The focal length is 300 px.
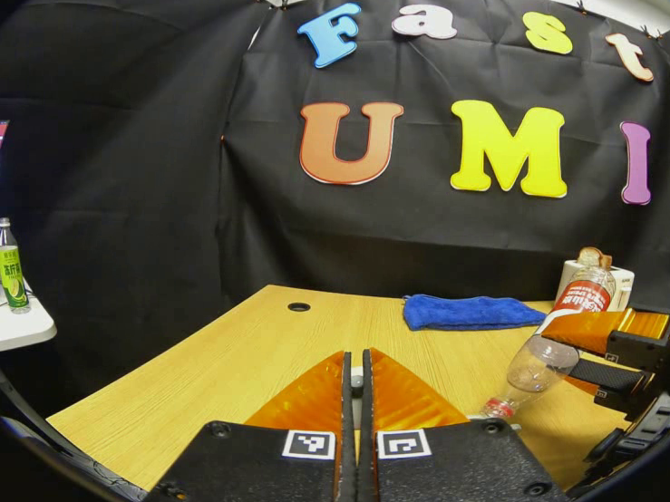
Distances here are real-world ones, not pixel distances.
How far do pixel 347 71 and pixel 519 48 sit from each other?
0.613 meters

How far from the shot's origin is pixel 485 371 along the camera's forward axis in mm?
386

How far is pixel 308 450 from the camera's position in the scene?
63 millimetres

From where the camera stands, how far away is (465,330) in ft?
1.830

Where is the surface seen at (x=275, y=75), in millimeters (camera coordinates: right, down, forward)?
(-231, -704, 845)

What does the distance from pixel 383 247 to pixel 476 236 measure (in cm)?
25.5

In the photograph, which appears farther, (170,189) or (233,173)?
(233,173)

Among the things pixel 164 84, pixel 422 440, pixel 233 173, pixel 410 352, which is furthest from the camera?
pixel 233 173

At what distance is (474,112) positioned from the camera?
2.214ft

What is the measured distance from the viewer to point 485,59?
2.077 ft

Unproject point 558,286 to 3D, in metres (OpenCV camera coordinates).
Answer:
(0.642, 0.130, 0.655)

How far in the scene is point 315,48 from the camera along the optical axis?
82.0cm

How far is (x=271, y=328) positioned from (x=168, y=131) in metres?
0.692

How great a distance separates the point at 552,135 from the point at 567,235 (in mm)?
334

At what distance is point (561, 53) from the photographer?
0.517 m

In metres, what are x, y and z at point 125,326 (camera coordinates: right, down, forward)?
(-0.614, 0.257, 0.655)

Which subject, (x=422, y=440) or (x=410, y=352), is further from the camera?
(x=410, y=352)

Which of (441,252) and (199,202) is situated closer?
(441,252)

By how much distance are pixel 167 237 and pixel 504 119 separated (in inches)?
41.71

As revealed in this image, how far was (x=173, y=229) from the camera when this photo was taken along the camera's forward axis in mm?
769

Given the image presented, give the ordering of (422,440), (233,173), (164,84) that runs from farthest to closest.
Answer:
(233,173) > (164,84) > (422,440)

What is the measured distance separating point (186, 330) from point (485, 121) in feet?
3.839

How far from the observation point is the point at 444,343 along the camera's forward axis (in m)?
0.500
